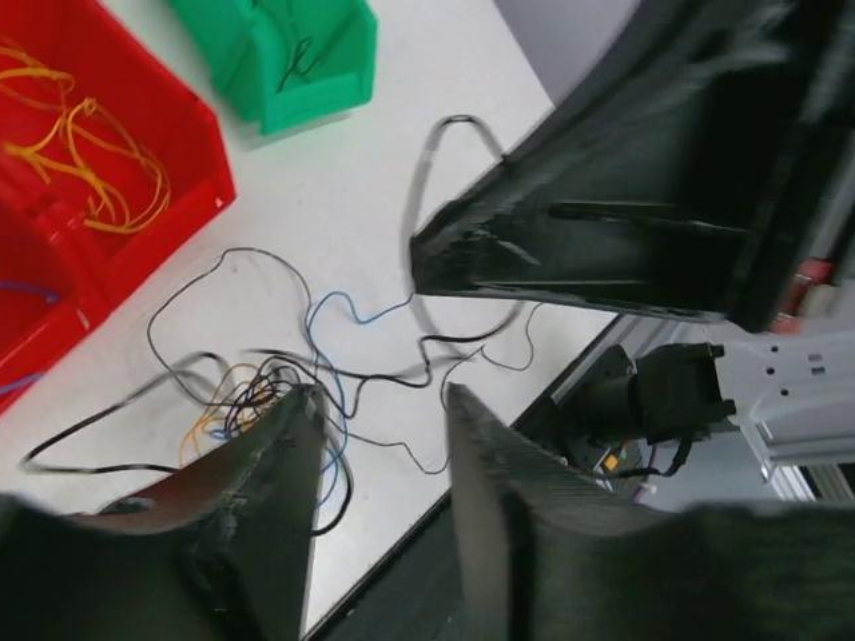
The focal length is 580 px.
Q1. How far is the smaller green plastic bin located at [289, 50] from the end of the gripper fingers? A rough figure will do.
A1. 45 cm.

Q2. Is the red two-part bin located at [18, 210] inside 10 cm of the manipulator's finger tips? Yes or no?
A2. No.

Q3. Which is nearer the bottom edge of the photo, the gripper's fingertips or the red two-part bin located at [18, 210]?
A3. The gripper's fingertips.

